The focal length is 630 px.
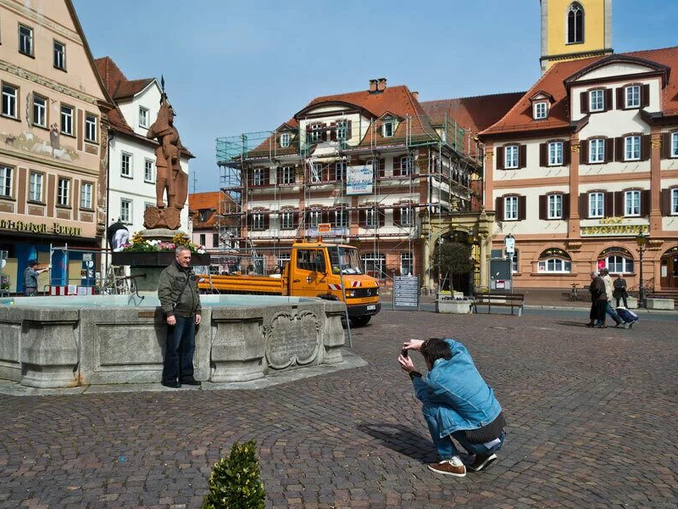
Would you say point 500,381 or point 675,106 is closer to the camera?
point 500,381

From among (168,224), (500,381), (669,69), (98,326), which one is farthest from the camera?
(669,69)

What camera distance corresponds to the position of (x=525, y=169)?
42489mm

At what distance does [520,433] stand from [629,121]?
3844cm

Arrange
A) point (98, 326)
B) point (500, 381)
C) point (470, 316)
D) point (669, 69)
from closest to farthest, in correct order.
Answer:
point (98, 326) → point (500, 381) → point (470, 316) → point (669, 69)

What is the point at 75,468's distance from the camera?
15.4 ft

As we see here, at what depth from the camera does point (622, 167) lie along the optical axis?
39.6m

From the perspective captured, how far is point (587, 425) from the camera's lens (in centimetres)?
652

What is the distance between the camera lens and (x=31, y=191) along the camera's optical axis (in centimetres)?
2861

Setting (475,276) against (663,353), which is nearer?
(663,353)

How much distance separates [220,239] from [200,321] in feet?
146

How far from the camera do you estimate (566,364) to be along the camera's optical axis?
1077cm

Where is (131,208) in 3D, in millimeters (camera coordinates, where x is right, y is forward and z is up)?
(-12253, 36836, 2731)

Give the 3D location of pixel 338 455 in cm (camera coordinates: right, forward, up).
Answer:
(0, 522, -168)

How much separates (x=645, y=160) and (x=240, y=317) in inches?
1487

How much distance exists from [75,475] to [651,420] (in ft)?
18.8

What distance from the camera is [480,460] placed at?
4.96m

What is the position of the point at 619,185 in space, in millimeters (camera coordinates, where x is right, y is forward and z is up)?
(17604, 39587, 4343)

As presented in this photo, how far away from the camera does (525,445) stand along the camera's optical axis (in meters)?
5.76

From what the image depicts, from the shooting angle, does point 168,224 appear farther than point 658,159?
No

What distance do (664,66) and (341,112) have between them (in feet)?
72.6

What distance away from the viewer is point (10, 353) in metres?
7.68

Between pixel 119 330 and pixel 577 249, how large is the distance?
37.2 metres
